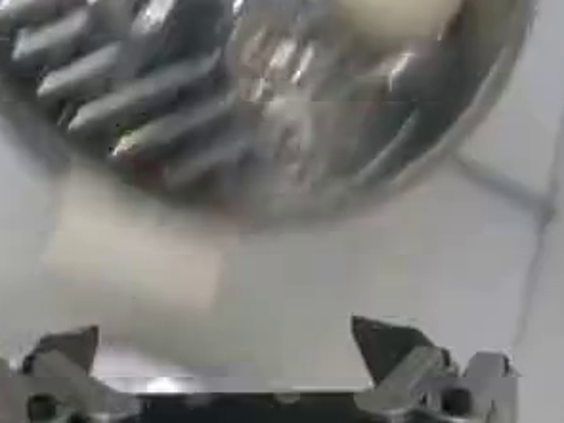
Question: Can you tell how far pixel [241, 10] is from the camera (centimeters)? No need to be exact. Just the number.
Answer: 35

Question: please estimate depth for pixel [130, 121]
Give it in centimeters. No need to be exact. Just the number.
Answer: 32

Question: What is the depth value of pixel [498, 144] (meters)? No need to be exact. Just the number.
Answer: 0.56

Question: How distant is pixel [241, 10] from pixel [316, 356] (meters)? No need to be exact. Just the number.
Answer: 0.28

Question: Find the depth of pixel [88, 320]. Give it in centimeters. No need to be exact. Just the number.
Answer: 45

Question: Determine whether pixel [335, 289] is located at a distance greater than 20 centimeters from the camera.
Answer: Yes

